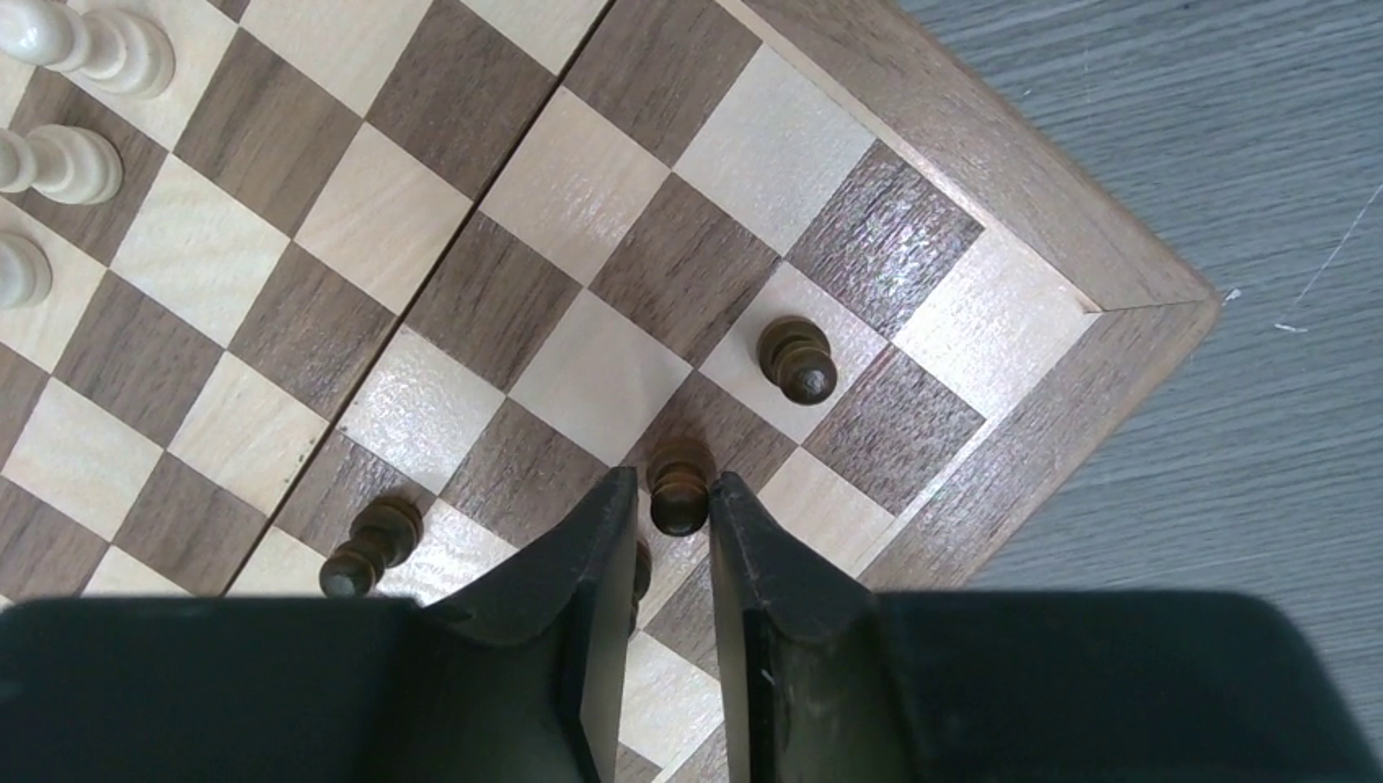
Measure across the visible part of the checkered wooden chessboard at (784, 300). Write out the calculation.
Actual size ~ 25.6 cm
Edges: (46, 300), (1207, 300)
Size in the image = 1207 - 46 = 1161 px
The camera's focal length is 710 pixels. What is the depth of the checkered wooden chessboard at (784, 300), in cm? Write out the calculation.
Depth = focal length * actual size / size in the image = 710 * 25.6 / 1161 = 15.7 cm
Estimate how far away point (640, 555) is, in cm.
16.6
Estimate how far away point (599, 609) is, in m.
0.083
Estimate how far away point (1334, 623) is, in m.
0.198
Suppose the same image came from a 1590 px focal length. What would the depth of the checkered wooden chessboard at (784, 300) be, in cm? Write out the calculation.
Depth = focal length * actual size / size in the image = 1590 * 25.6 / 1161 = 35.1 cm
